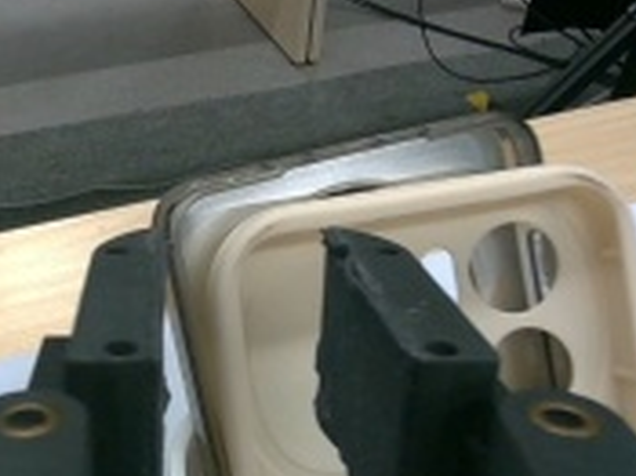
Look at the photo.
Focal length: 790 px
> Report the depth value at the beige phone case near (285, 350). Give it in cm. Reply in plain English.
It's about 14.4 centimetres away.
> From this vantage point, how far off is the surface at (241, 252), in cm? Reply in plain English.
Close to 13.8 centimetres.
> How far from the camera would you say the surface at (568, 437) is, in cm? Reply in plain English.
Approximately 7.2 centimetres.
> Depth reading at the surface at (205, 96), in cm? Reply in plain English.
Roughly 168.3 centimetres from the viewpoint.
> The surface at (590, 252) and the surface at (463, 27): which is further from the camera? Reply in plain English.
The surface at (463, 27) sits farther back.
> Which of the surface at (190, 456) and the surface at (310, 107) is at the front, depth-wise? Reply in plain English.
It looks like the surface at (190, 456) is nearer.
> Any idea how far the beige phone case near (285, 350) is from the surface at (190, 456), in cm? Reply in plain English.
That's roughly 2.6 centimetres.
